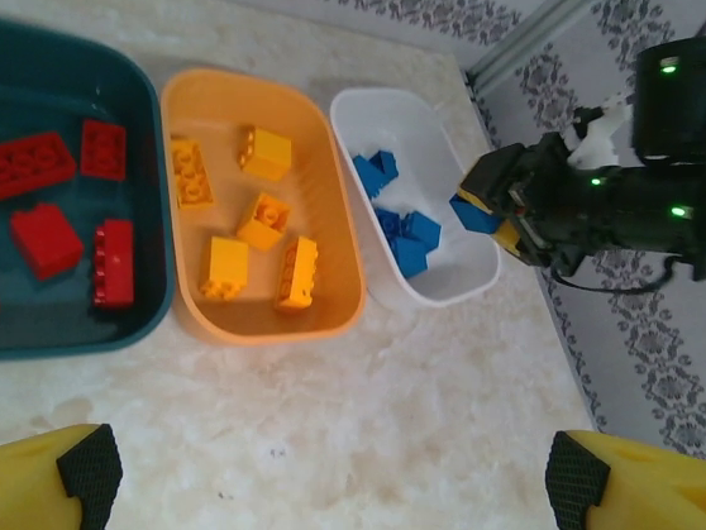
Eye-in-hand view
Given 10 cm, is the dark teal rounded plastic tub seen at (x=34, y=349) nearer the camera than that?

No.

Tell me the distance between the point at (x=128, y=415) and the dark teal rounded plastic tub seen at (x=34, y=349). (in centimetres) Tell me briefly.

That's roughly 9.8 cm.

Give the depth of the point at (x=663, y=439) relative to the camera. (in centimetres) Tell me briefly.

Depth: 65.8 cm.

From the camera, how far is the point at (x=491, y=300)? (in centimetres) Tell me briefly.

Roughly 62.8 cm from the viewpoint.

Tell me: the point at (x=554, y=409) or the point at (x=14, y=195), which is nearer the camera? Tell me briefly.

I'd say the point at (x=14, y=195).

